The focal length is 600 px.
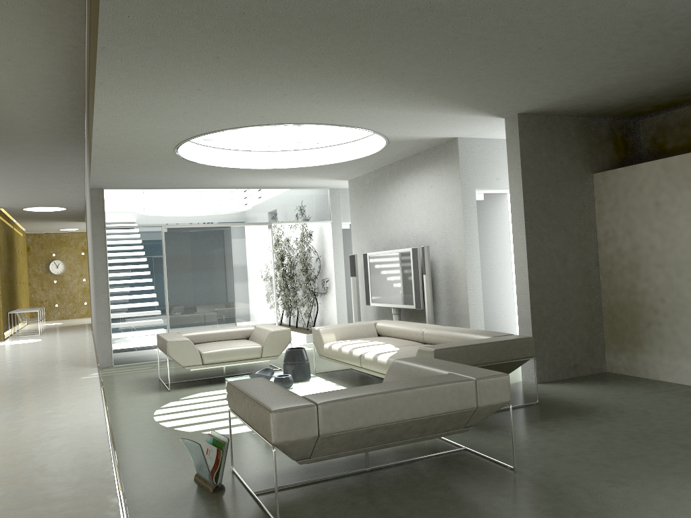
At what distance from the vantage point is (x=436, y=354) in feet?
15.6

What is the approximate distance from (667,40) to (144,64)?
11.8 feet

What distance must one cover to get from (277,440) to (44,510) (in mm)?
1502

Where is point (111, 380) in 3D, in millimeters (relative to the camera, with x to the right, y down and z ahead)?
(-3014, 1570, 7715)

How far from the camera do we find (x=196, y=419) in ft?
17.4

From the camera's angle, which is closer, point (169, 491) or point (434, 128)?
point (169, 491)

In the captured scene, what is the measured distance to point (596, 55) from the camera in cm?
438

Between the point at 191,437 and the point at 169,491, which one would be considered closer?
the point at 169,491

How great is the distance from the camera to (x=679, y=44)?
4.26 meters

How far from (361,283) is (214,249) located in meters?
2.44

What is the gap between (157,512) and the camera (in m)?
3.24

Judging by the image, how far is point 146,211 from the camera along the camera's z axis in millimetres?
9330

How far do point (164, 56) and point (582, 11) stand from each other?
2609mm

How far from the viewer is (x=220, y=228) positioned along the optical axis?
975 cm

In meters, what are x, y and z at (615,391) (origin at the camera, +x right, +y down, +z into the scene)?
(2.44, 1.20, 5.40)

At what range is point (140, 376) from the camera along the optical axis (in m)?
7.90

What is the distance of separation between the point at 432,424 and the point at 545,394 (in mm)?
2443

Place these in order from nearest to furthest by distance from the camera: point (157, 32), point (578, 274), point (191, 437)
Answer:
1. point (157, 32)
2. point (191, 437)
3. point (578, 274)

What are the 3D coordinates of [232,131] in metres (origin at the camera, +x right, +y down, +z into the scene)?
(-1.34, -1.52, 7.12)

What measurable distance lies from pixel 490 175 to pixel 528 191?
115 cm

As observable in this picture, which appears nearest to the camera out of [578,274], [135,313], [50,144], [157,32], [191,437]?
[157,32]

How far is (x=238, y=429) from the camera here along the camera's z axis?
16.0 ft

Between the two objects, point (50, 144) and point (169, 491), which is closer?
point (169, 491)
